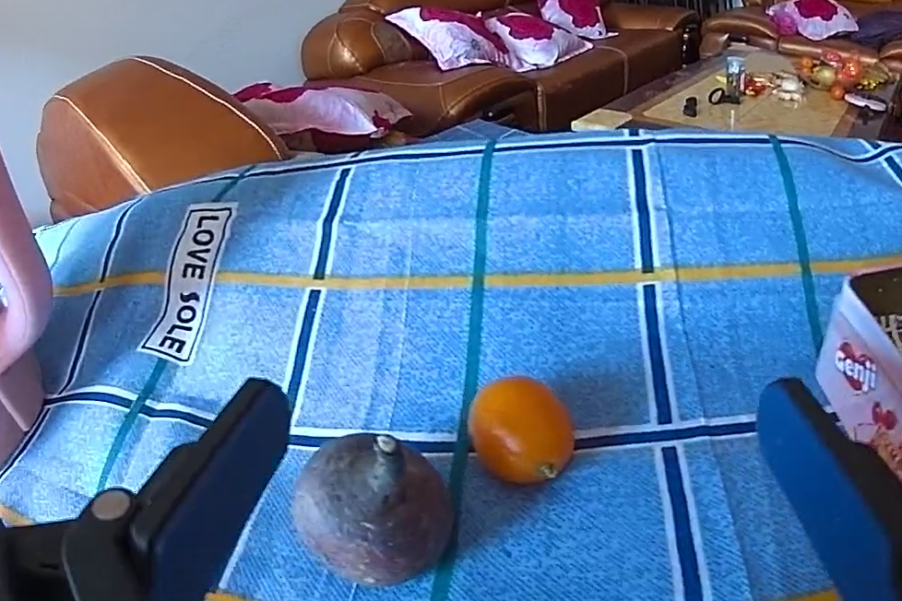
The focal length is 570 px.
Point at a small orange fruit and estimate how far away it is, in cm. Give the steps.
Location: (520, 429)
Opposite edges: (468, 430), (574, 430)
Apparent size = 574 − 468 = 106 px
Actual size ≈ 3.6 cm
Depth = focal length × actual size ÷ apparent size = 570 × 3.6 ÷ 106 = 19.4 cm
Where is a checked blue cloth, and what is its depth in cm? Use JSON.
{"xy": [539, 238], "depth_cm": 26.5}
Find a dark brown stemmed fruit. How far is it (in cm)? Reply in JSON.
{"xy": [374, 510], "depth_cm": 13.7}
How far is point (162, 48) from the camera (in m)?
1.77
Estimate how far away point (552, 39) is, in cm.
239.7
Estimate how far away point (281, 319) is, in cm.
24.5
